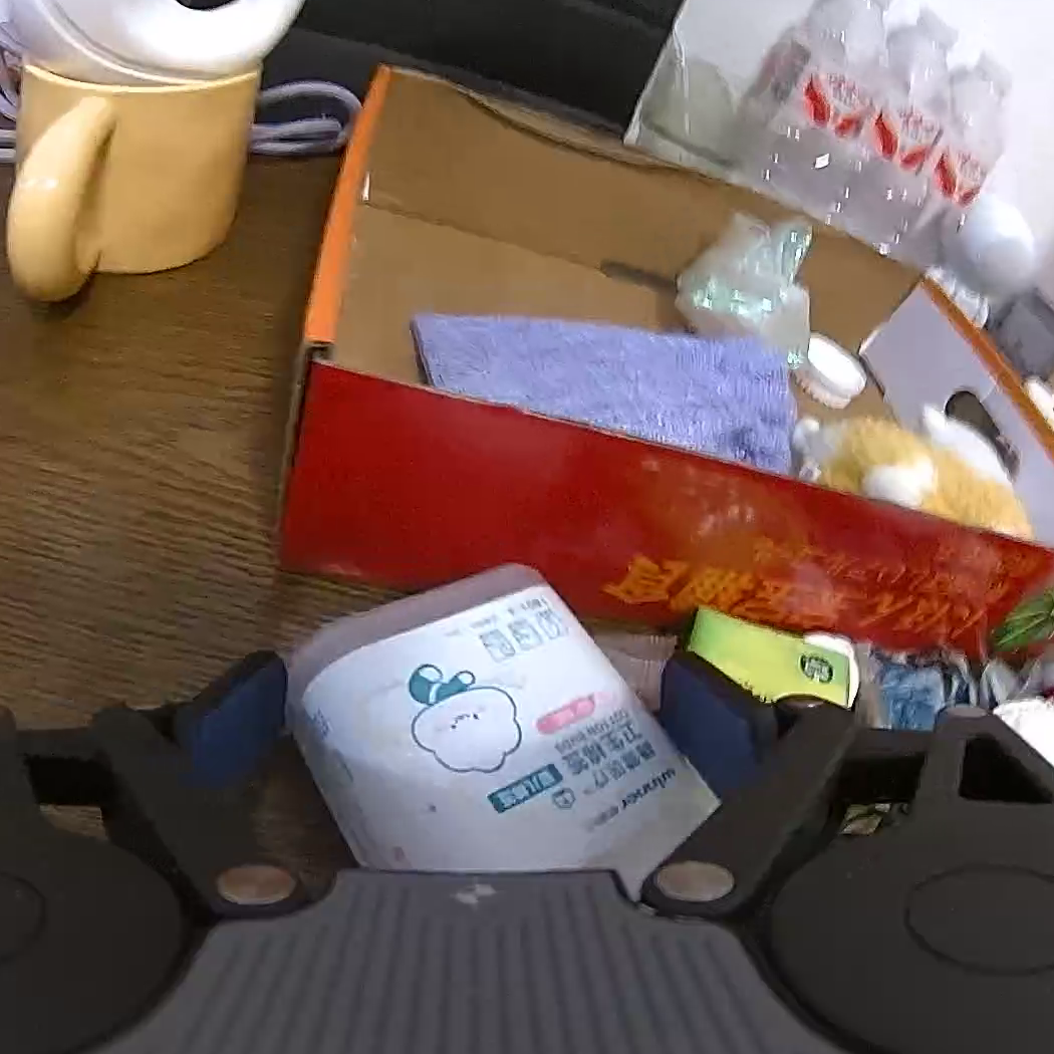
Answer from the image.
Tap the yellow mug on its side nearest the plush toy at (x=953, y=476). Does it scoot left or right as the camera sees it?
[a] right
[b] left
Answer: [b] left
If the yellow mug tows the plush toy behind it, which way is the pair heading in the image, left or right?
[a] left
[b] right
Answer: [a] left
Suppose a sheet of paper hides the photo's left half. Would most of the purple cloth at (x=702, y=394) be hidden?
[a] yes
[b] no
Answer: [b] no
